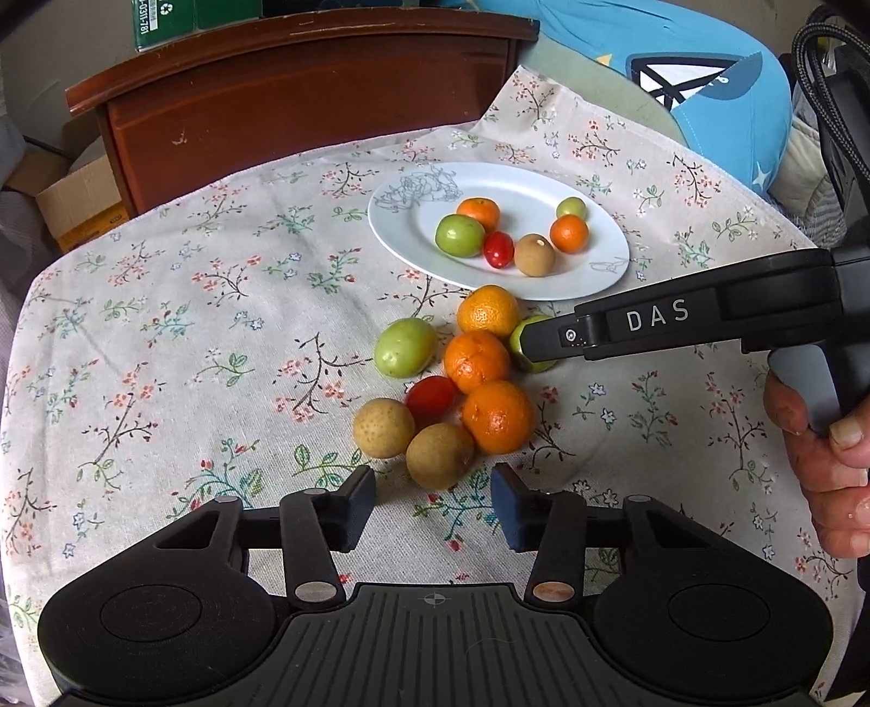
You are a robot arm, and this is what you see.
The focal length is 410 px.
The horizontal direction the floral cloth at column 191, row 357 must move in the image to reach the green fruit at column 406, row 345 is right.
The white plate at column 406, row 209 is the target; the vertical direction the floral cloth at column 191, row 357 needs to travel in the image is up.
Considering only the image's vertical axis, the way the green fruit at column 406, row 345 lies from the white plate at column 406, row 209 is down.
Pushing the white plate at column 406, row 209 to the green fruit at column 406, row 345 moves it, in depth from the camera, closer
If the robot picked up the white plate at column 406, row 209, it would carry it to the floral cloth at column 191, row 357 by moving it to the left in the frame.
